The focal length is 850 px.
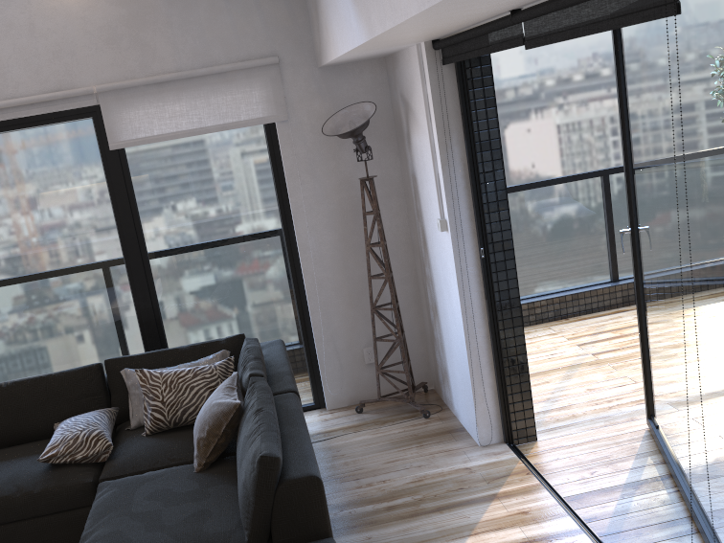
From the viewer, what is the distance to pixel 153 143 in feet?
16.1

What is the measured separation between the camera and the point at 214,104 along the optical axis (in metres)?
4.85

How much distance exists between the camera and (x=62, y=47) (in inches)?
184

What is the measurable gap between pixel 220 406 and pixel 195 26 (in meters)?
2.24

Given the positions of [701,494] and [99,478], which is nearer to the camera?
[701,494]

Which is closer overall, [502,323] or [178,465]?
[178,465]

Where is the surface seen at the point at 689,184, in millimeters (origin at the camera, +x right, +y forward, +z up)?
(1107, 2914, 294)

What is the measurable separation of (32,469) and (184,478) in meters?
0.89

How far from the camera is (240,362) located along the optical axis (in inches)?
171

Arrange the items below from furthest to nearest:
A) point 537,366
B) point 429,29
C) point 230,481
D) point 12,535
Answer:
point 537,366
point 12,535
point 230,481
point 429,29

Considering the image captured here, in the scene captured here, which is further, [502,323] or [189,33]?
[189,33]

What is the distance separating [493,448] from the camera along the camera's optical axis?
4363 mm

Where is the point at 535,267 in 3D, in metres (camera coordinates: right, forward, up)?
(1.33, 6.52, 0.03)

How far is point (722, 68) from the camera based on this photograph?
236 cm

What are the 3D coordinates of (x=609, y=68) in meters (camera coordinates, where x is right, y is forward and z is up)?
(11.42, 39.79, 9.36)

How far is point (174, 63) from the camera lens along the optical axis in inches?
188

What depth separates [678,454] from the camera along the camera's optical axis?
3720 mm

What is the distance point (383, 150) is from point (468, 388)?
153cm

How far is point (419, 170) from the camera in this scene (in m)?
4.60

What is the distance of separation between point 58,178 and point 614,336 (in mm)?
3784

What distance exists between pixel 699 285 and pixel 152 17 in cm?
327

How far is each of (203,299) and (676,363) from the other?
2.78 meters

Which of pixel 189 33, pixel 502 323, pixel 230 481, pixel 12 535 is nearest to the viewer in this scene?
pixel 230 481
